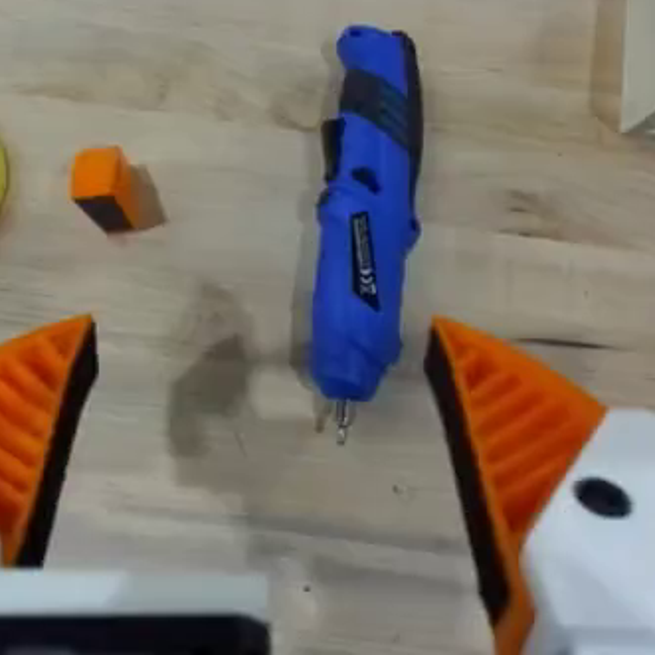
1. What would a ruler say the blue screwdriver at (373, 139) is, lengthwise?
Roughly 204 mm
2. I'm about to grab the blue screwdriver at (373, 139). How wide is it?
Roughly 52 mm
